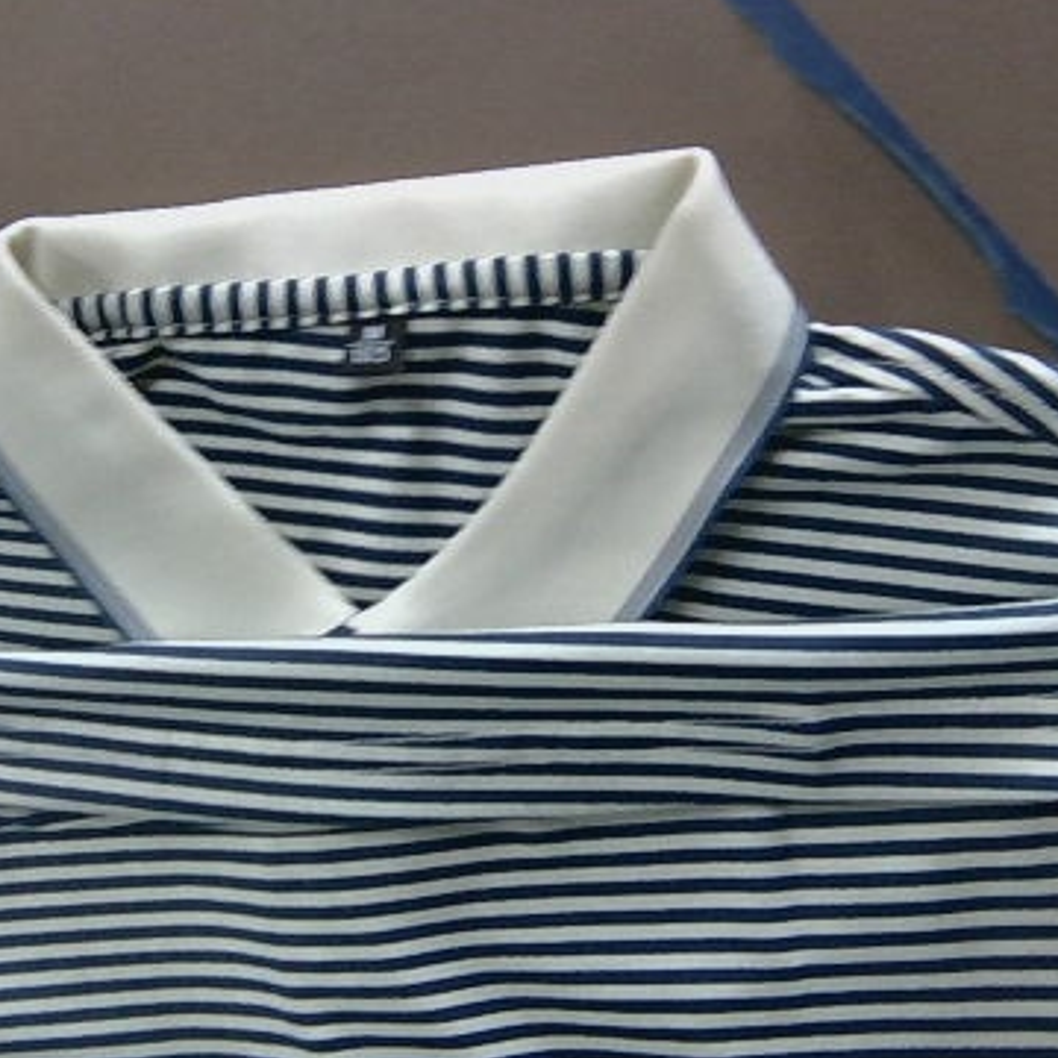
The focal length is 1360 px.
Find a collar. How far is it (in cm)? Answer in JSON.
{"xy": [677, 395], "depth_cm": 28.5}
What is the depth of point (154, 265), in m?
0.31
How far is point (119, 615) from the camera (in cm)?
31.4
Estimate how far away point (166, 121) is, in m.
0.32
